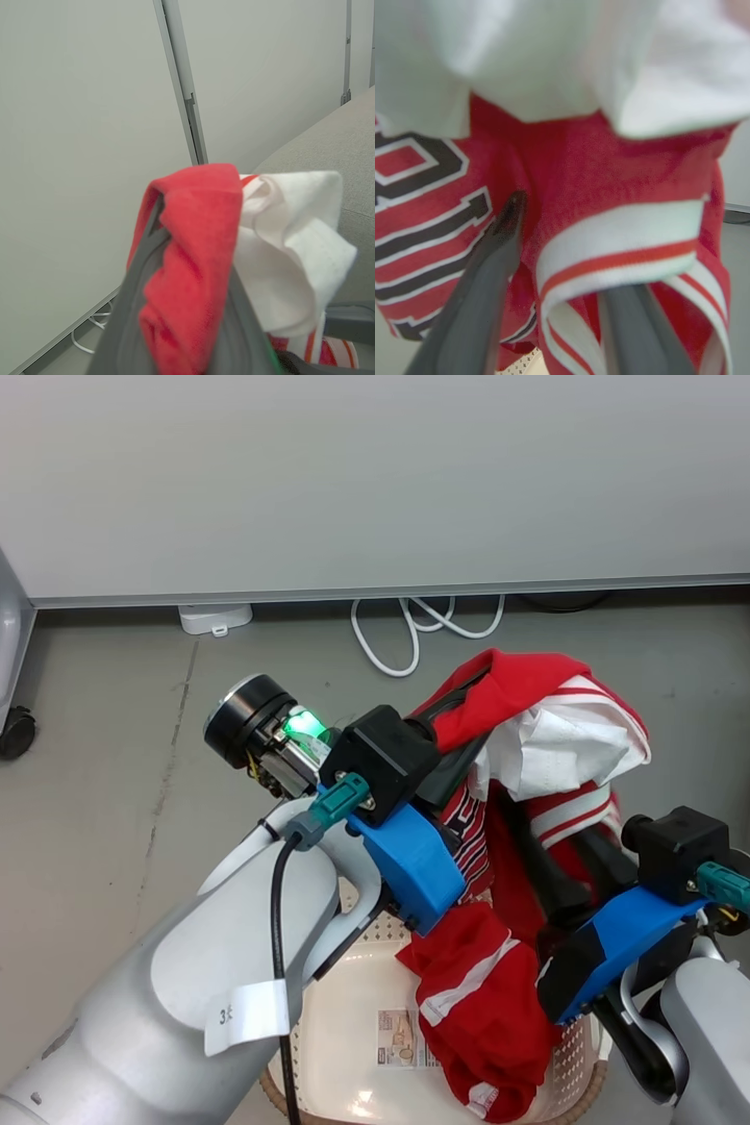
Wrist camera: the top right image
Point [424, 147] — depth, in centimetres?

About 7.2 centimetres.

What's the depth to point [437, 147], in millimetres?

It's about 74 millimetres away.

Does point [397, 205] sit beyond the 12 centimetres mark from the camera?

no

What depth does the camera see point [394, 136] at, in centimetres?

6.7 centimetres or so.

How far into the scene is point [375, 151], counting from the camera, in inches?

Approximately 2.6 inches.

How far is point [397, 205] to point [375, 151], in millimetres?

My estimate is 16 millimetres.

